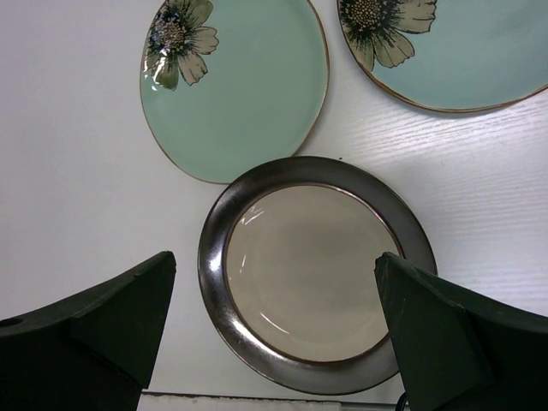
Prompt: The mint-green plate at column 235, row 70: left or right of the hand?
Response: Left.

Prompt: How far in the gripper's pointing direction does the mint-green plate at column 235, row 70 lie beyond the fingertips (centimeters)?
Response: 23.3 cm.

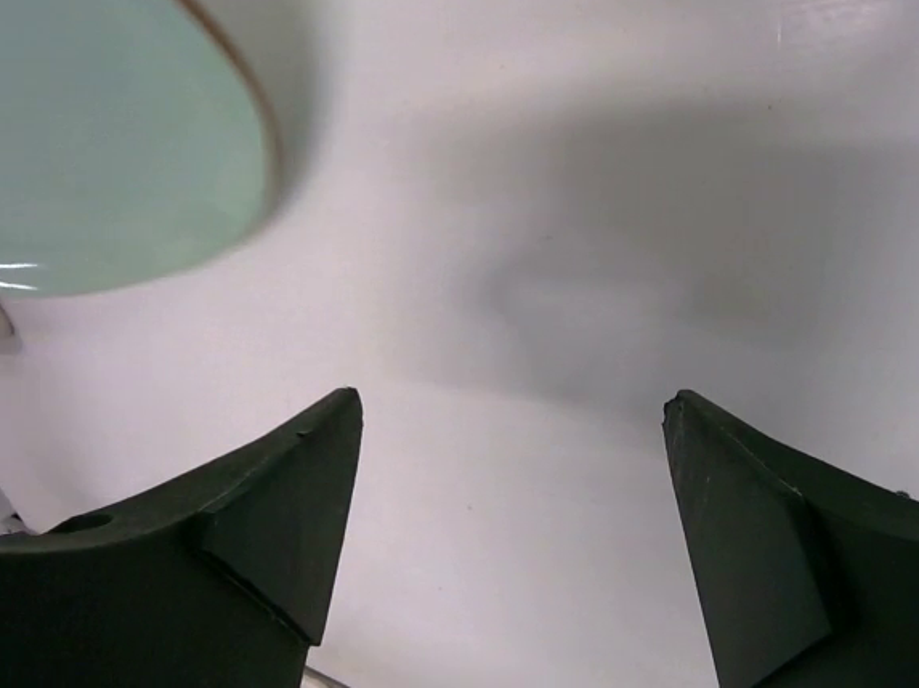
Prompt: The mint-green plate at column 156, row 109: left or right of the hand?
Response: Left.

Prompt: How far in the gripper's pointing direction does the mint-green plate at column 156, row 109 lie beyond the fingertips (centimeters)?
Response: 13.1 cm.

